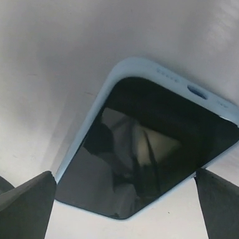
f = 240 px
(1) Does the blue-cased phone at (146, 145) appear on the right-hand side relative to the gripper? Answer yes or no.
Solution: yes
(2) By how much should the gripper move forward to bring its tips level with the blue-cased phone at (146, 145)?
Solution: 7 millimeters
